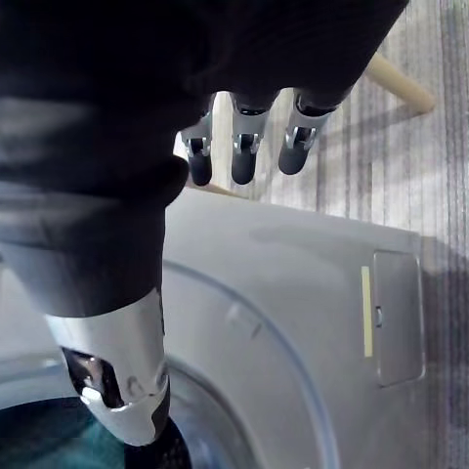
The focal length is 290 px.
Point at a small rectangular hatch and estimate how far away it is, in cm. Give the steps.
Location: (397, 318)
Edge pixels: (394, 251), (399, 382)
Size in pixels = √((399 − 394)² + (382 − 251)²) = 131 px
Physical size ≈ 16.1 cm
Distance from the camera = focal length × physical size ÷ size in pixels = 290 × 16.1 ÷ 131 = 35.6 cm
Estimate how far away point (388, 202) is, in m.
0.467
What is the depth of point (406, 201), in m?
0.443
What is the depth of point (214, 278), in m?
0.246
